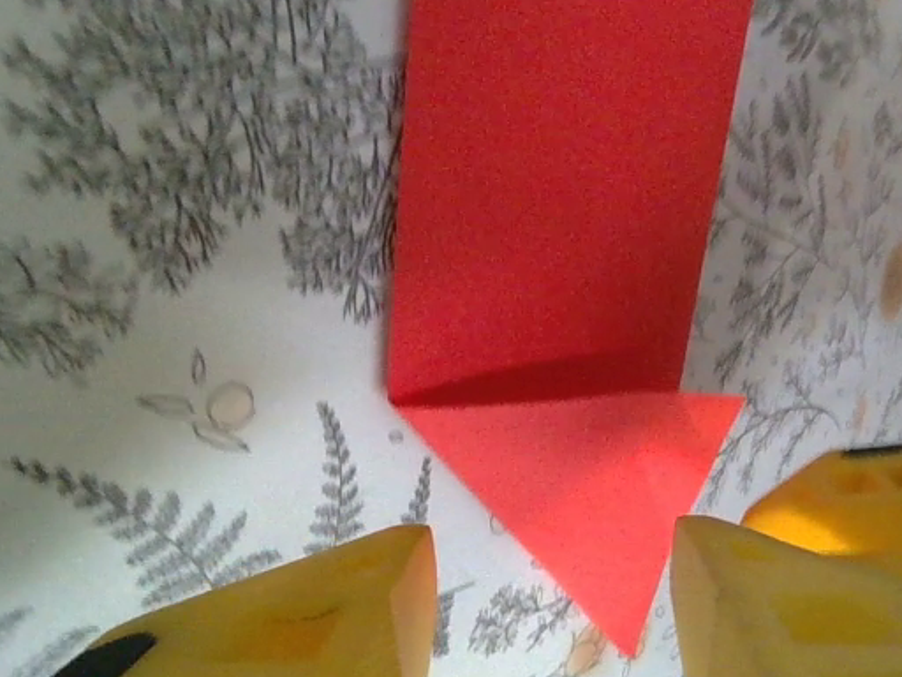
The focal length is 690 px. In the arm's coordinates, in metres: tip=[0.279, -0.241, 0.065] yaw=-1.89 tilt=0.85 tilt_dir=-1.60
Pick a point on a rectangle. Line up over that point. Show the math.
Rectangle: pixel (562, 141)
Spot straight below the gripper: (357, 450)
Error right in the picture ≈ 0.054 m
Error up in the picture ≈ 0.055 m
Picture right, in the arm's axes = (cos(yaw), sin(yaw)) = (cos(-1.89), sin(-1.89)) = (-0.314, -0.949)
Picture up, in the arm's axes = (-sin(yaw), cos(yaw)) = (0.949, -0.314)
Move = error right * picture right + error up * picture up = 0.054 * (-0.314, -0.949) + 0.055 * (0.949, -0.314) = (0.035, -0.069) m
Goal = tip + move = (0.279, -0.241) + (0.035, -0.069) = (0.314, -0.310) m
Distance to move = sqrt(0.035^2 + (-0.069)^2) = 0.077 m
Lined up already (within 0.02 m)? 0.077 >= 0.02, so no
